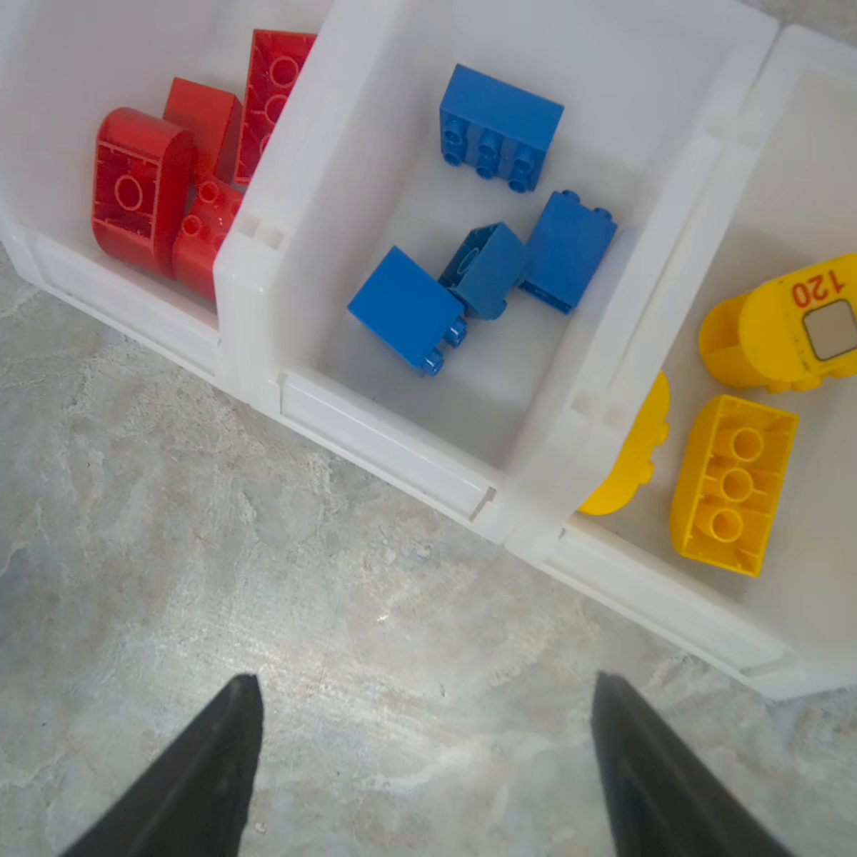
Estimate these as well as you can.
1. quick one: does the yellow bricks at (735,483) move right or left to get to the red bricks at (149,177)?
left
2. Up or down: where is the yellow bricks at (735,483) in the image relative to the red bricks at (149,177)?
down
